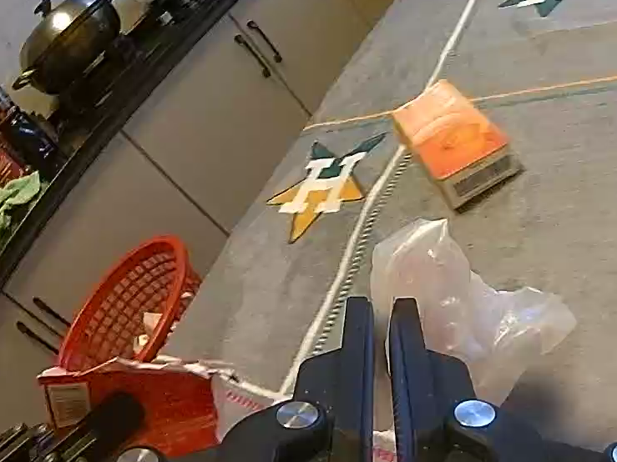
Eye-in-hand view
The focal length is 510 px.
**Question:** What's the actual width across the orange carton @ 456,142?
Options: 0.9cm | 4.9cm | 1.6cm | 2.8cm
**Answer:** 4.9cm

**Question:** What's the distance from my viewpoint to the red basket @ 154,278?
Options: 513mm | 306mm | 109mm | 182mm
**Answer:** 513mm

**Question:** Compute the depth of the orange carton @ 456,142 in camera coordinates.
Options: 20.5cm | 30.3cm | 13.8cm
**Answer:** 30.3cm

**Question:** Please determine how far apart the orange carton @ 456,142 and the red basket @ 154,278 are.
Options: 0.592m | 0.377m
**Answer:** 0.377m

